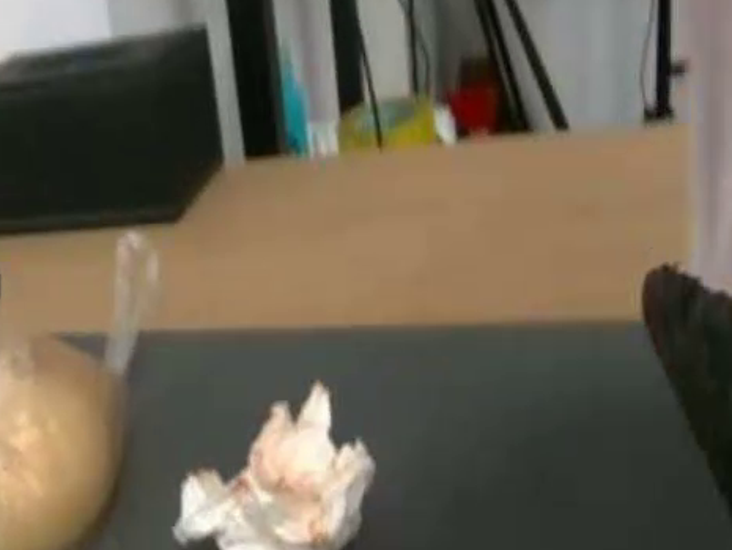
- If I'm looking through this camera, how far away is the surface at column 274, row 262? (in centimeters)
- It's roughly 50.4 cm from the lens.
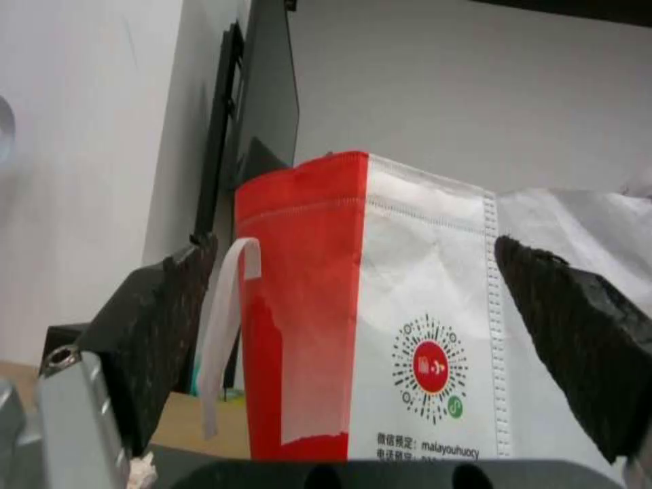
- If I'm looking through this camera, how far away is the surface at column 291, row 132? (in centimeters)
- It's roughly 155.4 cm from the lens.
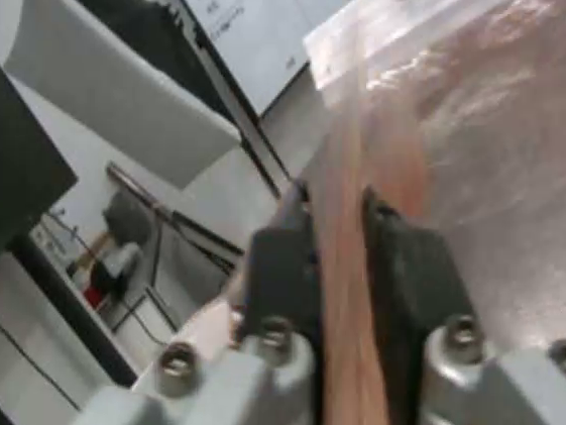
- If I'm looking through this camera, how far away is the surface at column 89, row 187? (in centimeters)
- It's roughly 273.0 cm from the lens.
